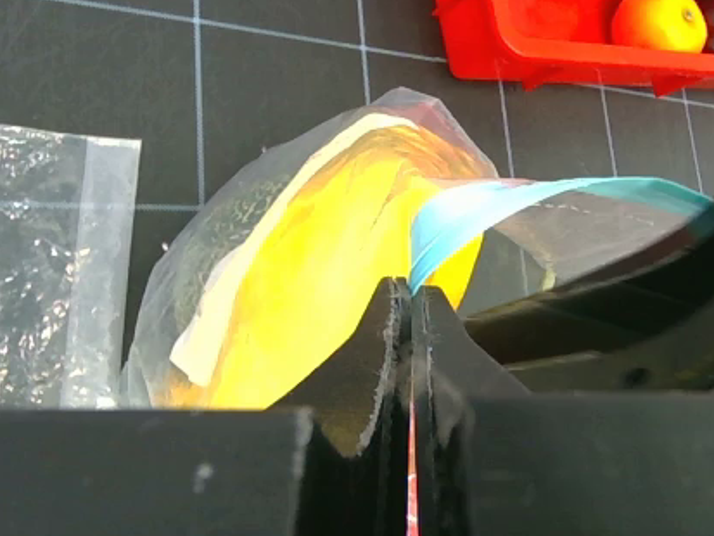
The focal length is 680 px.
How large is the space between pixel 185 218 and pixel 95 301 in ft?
0.20

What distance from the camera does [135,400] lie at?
0.33m

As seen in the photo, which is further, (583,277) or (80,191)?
(80,191)

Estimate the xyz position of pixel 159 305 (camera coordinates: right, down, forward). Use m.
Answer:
(-0.091, 0.017, 0.330)

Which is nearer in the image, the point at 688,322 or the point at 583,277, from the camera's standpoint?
the point at 688,322

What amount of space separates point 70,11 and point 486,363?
337 mm

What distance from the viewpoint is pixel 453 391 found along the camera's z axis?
86mm

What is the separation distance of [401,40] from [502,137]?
3.81 inches

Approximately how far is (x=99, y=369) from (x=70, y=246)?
60 millimetres

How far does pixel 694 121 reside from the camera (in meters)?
0.57

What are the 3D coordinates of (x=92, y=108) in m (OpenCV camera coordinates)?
(-0.133, -0.081, 0.351)

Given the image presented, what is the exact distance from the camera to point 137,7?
0.37 metres

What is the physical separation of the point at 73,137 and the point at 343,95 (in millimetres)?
154

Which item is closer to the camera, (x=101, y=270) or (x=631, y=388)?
(x=631, y=388)

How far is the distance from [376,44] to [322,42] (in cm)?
3.8

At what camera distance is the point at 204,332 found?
0.22m

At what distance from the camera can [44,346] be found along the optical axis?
326 millimetres

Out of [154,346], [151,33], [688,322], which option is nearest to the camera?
[688,322]

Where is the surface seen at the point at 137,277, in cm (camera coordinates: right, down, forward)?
(-10.7, 0.4, 34.8)

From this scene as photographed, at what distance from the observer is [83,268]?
338mm

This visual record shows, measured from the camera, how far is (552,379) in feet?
0.58

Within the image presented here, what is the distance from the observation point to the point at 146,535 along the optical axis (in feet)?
0.11

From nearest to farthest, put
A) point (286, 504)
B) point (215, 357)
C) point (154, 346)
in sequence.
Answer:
point (286, 504) → point (215, 357) → point (154, 346)
